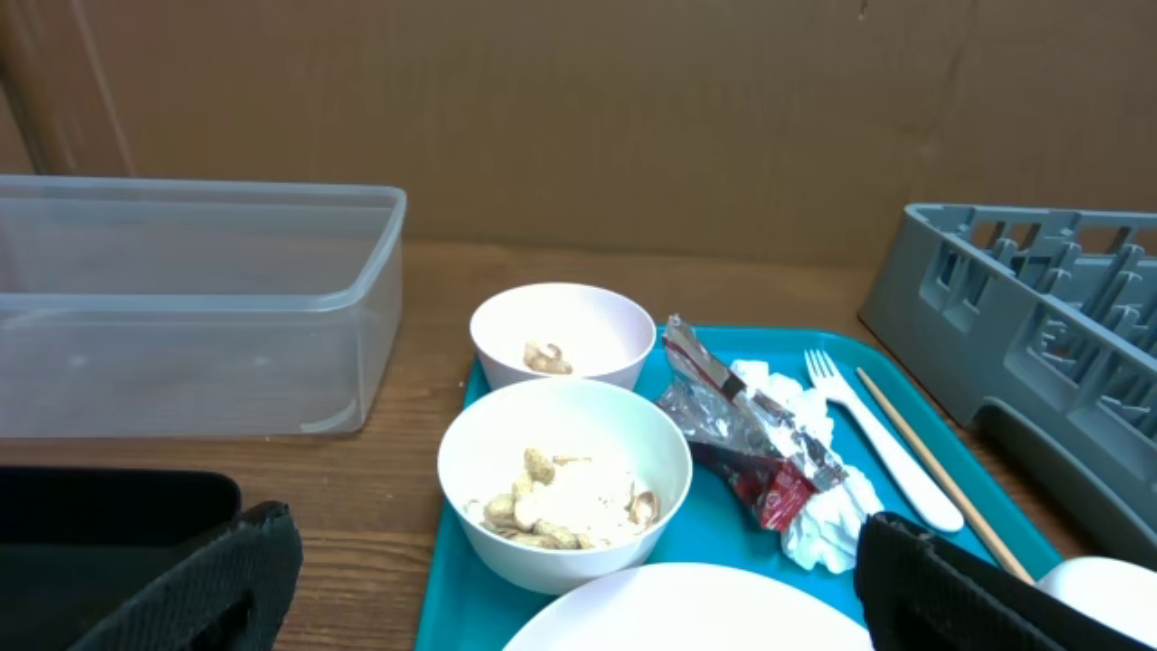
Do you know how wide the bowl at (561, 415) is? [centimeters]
11.4 cm
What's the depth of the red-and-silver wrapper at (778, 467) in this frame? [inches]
11.0 in
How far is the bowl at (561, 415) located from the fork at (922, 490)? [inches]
8.1 in
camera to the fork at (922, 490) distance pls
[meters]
0.326 m
